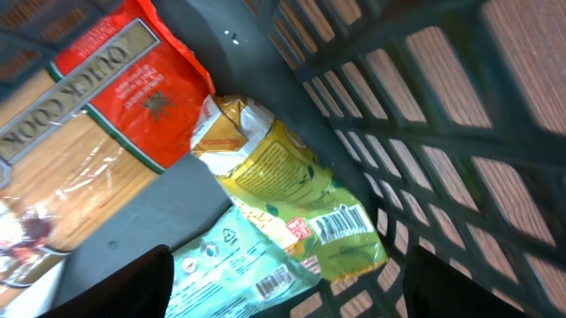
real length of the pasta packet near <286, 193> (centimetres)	13.4
